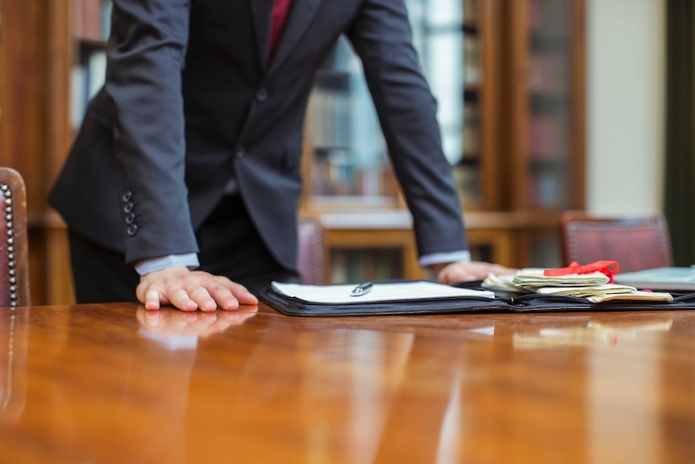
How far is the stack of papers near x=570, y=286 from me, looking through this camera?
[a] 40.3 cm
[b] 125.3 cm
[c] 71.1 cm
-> [b] 125.3 cm
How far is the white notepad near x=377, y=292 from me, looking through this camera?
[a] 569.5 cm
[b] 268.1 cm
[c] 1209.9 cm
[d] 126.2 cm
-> [d] 126.2 cm
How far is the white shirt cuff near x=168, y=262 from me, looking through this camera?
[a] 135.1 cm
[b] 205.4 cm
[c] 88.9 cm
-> [a] 135.1 cm
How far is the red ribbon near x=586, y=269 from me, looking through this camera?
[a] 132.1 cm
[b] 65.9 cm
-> [a] 132.1 cm
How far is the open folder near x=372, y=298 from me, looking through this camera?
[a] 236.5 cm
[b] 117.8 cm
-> [b] 117.8 cm
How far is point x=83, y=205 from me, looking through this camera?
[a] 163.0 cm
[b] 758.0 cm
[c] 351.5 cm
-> [a] 163.0 cm
